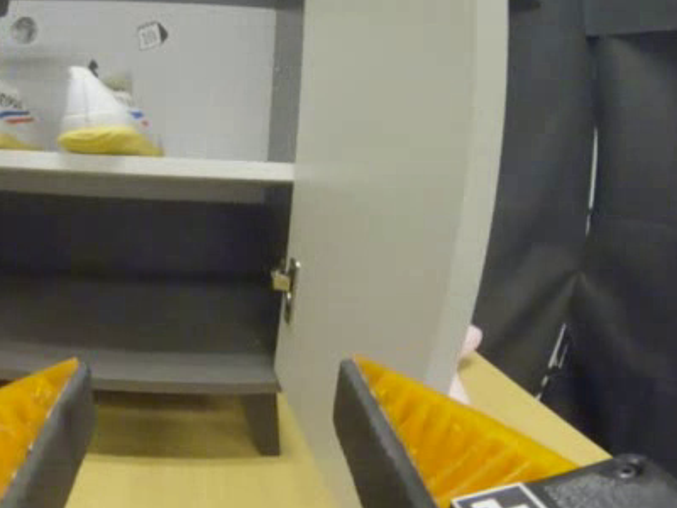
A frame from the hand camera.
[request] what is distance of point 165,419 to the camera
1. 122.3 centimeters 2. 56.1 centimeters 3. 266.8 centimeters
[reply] 2
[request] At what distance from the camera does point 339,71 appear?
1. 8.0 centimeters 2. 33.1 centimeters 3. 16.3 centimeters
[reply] 2
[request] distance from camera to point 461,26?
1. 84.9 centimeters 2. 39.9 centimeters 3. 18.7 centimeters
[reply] 3
